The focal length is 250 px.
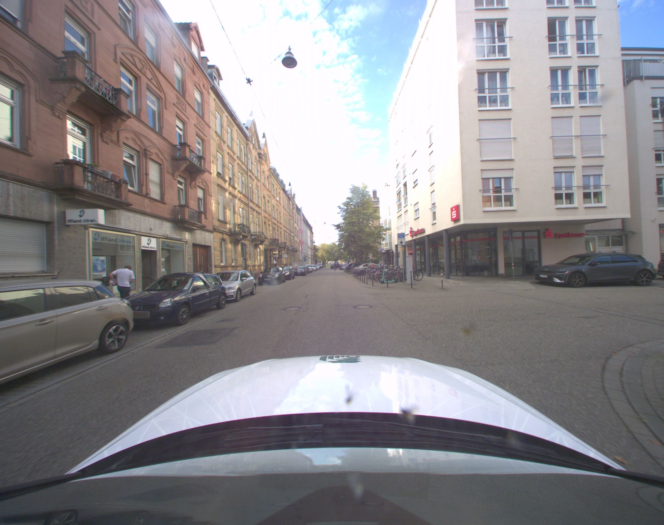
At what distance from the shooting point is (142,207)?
39.1 feet

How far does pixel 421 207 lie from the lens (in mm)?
19912

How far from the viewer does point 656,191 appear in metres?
19.0

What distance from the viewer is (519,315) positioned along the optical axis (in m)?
6.32

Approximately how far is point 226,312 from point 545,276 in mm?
15207

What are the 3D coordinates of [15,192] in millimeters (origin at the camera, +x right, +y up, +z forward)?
(-9133, 1915, 7060)

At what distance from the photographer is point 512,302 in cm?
805

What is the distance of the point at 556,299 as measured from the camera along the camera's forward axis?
8200mm

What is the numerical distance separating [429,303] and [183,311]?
24.8ft

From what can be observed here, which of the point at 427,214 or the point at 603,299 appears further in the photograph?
the point at 427,214

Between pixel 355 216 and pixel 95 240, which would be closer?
pixel 95 240

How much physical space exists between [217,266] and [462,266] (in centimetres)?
2032

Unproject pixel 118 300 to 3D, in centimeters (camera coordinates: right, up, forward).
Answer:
(-443, -78, 505)

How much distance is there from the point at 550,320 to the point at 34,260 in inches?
575

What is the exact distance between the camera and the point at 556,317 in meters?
6.03

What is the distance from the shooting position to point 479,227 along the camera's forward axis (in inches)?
639

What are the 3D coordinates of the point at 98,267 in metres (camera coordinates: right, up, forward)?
(-9.87, -0.26, 10.29)

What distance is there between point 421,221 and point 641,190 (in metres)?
13.2

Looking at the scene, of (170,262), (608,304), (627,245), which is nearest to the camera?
(608,304)

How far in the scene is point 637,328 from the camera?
4.98 meters

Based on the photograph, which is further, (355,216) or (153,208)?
(355,216)

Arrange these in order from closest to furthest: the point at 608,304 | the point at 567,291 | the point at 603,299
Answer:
the point at 608,304 < the point at 603,299 < the point at 567,291

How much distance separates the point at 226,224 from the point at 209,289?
14293 mm
